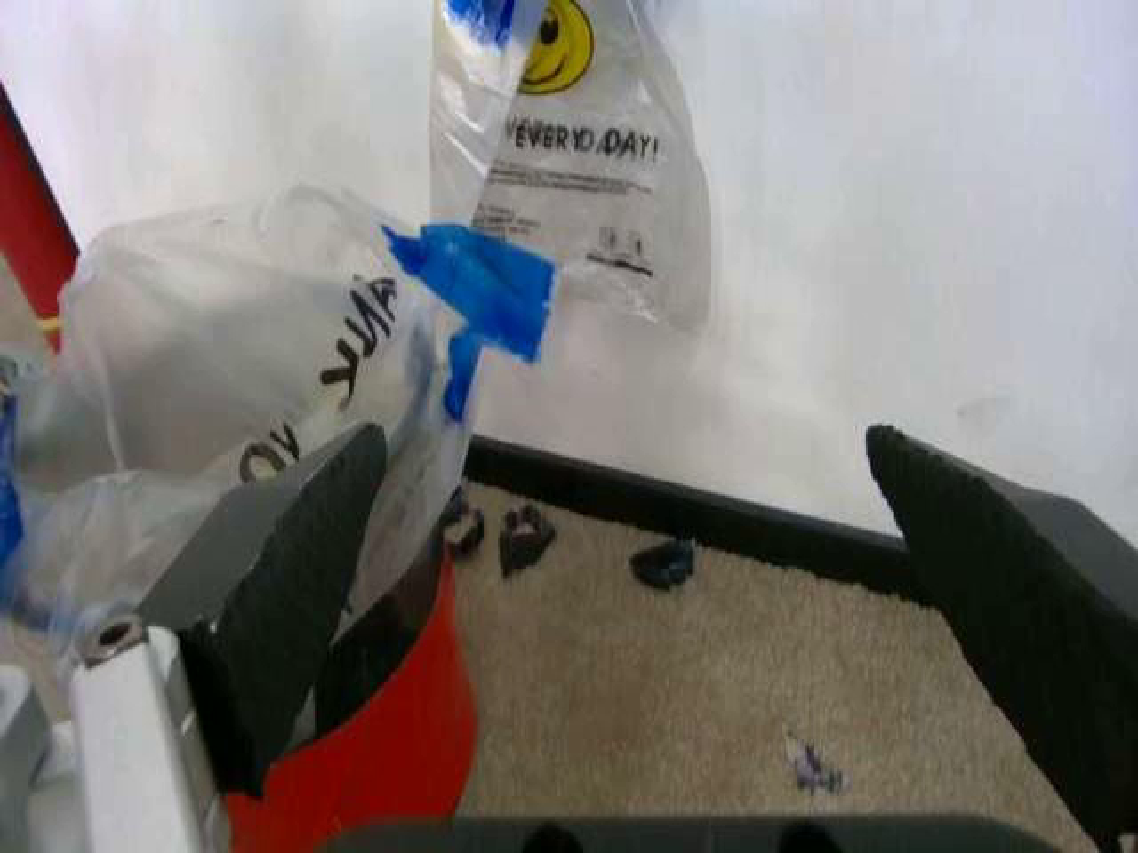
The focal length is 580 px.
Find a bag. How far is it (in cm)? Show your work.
Location: (594, 176)
Edge pixels: (434, 164), (699, 164)
Size in the image = 699 − 434 = 265 px
Real size ≈ 20.6 cm
Depth = focal length × real size ÷ size in the image = 580 × 20.6 ÷ 265 = 45.1 cm
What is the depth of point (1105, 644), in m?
0.070
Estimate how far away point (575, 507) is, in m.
0.634
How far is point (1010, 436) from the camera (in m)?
0.425
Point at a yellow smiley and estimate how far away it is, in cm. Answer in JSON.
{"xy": [559, 61], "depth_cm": 43.9}
